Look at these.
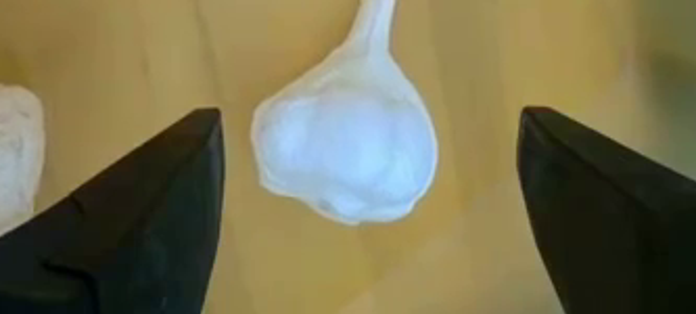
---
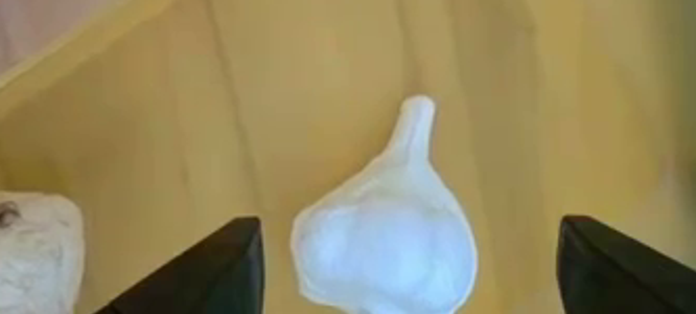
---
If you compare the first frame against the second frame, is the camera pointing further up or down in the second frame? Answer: up
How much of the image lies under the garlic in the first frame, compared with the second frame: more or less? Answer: more
